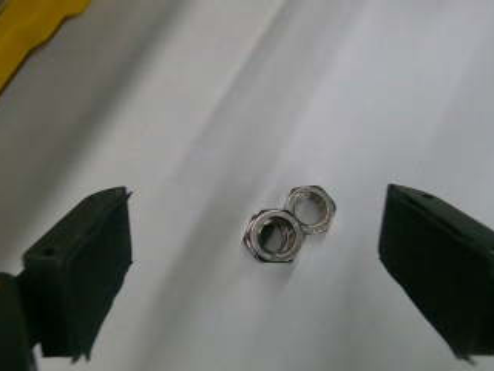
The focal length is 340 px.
Give me the range from the camera to the round metal nut at (277, 218). Answer in centimetres. Digits only. 13.9
Can you estimate how wide the round metal nut at (277, 218) actually is, in centimetres? Digits only. 2.4
